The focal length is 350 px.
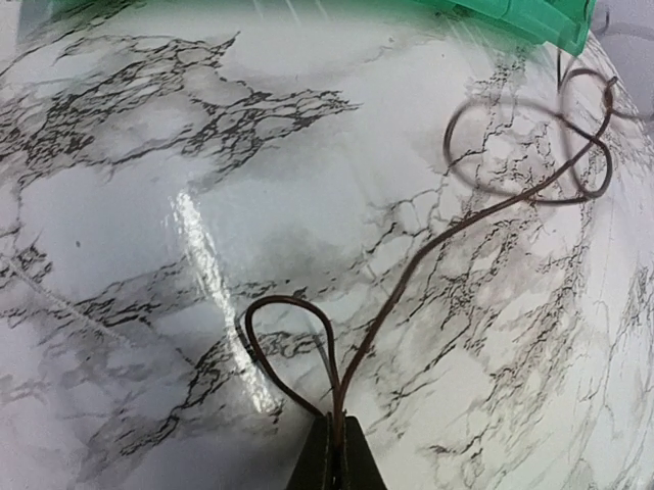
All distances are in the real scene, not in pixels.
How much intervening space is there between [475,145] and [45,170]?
0.579 ft

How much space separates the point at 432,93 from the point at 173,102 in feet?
0.380

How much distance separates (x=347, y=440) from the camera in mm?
76

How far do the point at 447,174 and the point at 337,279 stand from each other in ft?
0.228

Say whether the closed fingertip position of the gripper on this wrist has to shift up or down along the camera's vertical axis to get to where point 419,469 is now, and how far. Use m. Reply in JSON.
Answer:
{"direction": "down", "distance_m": 0.025}

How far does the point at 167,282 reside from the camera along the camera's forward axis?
90 millimetres

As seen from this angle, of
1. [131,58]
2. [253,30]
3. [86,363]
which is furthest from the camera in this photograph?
[253,30]

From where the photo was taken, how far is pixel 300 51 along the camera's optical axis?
0.126 metres

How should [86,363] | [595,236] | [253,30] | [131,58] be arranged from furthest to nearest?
[595,236] → [253,30] → [131,58] → [86,363]

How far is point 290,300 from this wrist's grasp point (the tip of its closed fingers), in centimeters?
4.2

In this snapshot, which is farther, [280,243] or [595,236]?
[595,236]

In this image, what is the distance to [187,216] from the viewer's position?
96 millimetres

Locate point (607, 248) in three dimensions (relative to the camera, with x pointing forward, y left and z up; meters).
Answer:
(0.192, -0.195, 0.002)

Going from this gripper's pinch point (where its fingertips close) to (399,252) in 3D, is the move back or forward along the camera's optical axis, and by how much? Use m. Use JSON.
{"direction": "forward", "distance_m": 0.028}

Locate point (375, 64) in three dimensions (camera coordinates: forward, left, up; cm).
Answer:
(13.9, -1.9, 8.4)

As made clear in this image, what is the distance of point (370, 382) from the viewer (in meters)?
0.106

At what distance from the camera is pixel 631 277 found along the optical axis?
0.669ft

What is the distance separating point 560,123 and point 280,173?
216 mm

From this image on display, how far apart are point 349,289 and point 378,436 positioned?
51 mm

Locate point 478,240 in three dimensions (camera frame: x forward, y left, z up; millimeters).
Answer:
(138, -62, 5)

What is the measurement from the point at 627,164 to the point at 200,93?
1.260 ft

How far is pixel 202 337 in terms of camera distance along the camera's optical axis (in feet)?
0.296

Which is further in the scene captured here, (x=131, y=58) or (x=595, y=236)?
(x=595, y=236)

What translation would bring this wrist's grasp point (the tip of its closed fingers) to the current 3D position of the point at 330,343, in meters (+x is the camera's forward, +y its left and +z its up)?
(0.011, 0.002, 0.025)

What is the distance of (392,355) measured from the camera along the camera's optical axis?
11.1cm

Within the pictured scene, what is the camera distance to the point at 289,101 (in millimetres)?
118

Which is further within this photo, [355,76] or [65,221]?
[355,76]
